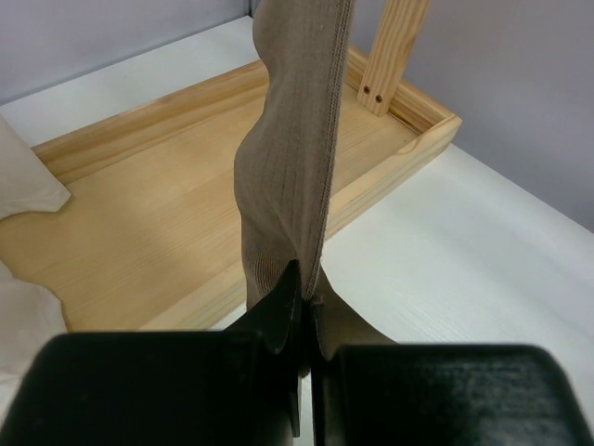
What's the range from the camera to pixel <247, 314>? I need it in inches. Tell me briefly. Roughly 3.6in.
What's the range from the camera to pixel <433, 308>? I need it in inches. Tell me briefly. Roughly 13.9in.
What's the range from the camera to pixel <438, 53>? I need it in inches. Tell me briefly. Roughly 19.5in.
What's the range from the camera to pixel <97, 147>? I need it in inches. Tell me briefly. Roughly 15.2in.
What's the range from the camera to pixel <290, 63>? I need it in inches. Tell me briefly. Roughly 4.4in.
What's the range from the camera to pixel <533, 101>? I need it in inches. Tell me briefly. Roughly 17.6in.
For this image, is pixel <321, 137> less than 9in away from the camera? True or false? True.
